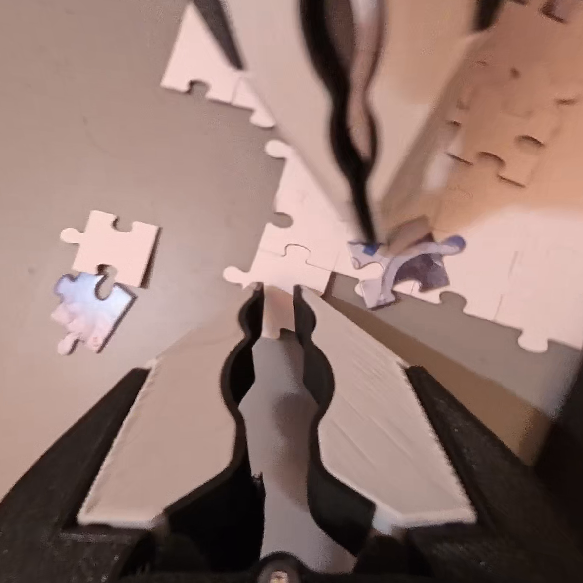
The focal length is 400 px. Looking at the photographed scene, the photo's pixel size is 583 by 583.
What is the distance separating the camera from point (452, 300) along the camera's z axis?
152mm

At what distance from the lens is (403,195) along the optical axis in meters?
0.12

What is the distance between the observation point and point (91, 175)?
0.18 m

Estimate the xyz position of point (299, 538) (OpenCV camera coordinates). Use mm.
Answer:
(3, 98, 147)

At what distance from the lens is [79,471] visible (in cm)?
6.7

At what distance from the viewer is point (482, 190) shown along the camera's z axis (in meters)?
0.16

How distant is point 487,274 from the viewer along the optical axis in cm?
15.2

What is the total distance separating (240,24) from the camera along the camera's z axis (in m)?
0.10

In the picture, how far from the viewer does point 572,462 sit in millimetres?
129

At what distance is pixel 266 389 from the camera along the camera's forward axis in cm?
15.7
